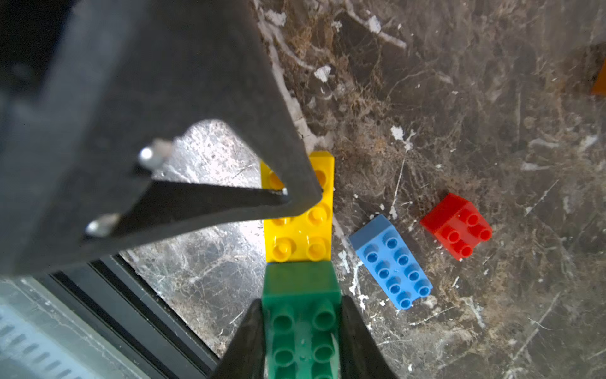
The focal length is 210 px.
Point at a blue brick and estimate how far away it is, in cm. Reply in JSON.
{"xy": [390, 262], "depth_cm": 15.4}
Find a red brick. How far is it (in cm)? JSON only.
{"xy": [457, 226], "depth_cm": 15.0}
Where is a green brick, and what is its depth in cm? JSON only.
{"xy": [301, 321], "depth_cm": 8.5}
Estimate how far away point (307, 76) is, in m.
0.13
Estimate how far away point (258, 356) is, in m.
0.08
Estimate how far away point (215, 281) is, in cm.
17.1
